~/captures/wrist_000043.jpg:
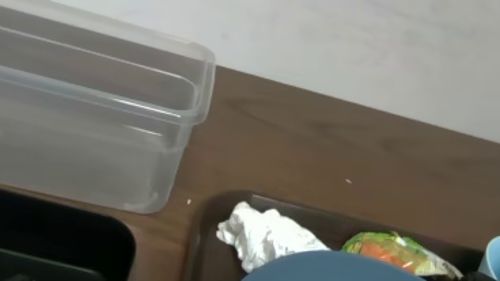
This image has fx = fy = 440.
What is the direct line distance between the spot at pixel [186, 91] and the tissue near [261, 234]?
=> ~14.6 cm
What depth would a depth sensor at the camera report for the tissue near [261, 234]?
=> ~32.0 cm
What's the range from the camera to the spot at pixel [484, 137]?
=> ~68.8 cm
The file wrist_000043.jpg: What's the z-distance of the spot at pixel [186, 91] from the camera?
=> ~39.0 cm
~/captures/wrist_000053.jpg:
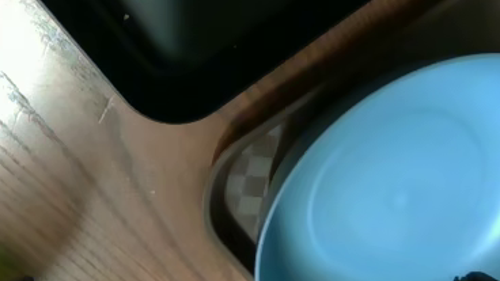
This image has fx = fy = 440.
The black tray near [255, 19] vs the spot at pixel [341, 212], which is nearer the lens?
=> the black tray near [255, 19]
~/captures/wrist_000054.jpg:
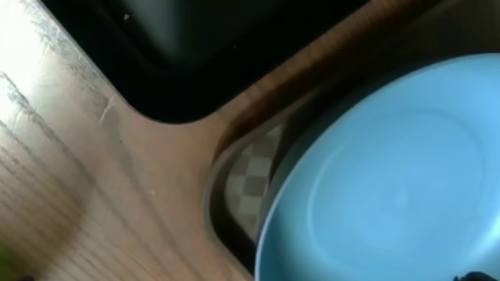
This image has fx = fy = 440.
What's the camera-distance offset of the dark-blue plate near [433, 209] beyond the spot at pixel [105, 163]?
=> ~5.2 cm
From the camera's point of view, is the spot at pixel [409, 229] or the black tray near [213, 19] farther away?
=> the spot at pixel [409, 229]
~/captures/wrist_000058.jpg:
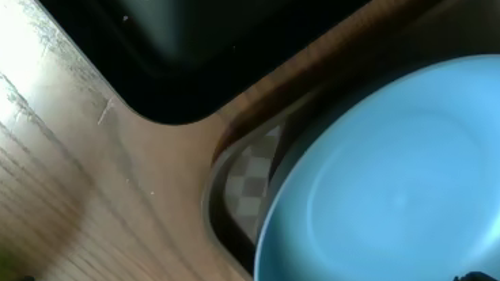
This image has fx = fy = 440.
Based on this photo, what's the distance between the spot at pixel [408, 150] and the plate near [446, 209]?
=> ~5.5 cm
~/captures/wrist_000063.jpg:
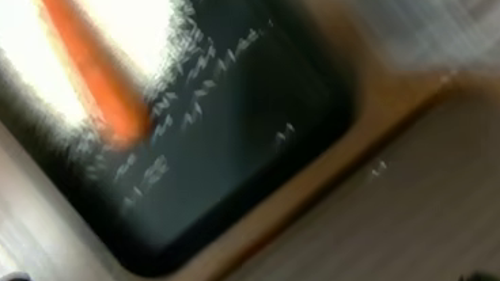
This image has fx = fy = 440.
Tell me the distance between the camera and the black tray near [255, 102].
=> ~30.9 cm
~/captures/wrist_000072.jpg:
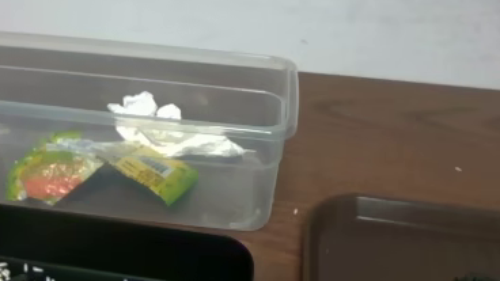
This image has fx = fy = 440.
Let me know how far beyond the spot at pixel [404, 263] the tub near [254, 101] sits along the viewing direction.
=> ~7.8 cm
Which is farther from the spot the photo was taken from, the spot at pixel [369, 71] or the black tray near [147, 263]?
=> the spot at pixel [369, 71]
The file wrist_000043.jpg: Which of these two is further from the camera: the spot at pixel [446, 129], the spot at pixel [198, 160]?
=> the spot at pixel [446, 129]
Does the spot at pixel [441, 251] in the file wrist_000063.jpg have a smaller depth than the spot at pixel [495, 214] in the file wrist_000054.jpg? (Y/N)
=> N
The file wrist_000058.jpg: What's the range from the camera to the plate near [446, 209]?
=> ~28.0 cm
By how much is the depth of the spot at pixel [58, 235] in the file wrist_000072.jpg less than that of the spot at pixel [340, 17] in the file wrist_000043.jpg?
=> 29.6 cm
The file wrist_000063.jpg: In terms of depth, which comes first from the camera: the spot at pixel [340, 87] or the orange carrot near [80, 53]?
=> the orange carrot near [80, 53]
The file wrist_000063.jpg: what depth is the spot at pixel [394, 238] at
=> ~32.9 cm
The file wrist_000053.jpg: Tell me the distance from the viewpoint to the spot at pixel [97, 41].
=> ~18.1 cm
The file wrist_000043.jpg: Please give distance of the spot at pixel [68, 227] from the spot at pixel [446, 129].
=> ~58.0 cm
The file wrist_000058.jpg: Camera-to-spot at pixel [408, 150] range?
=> ~25.7 cm
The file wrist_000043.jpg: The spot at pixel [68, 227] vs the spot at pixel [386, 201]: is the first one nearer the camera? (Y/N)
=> Y
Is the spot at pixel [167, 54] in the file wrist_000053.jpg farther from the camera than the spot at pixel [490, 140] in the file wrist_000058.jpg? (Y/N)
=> N
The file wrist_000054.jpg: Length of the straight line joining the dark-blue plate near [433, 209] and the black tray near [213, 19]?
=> ~18.0 cm
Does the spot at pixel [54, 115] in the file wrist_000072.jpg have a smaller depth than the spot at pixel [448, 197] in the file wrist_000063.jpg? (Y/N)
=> Y
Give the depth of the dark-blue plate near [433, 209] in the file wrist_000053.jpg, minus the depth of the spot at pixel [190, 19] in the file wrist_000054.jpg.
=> 7.5 cm
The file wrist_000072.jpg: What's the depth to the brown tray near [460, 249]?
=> ~34.1 cm
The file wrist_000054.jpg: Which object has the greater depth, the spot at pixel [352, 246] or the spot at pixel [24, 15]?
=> the spot at pixel [352, 246]
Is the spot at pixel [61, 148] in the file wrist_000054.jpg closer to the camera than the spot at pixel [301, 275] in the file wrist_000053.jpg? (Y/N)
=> Y
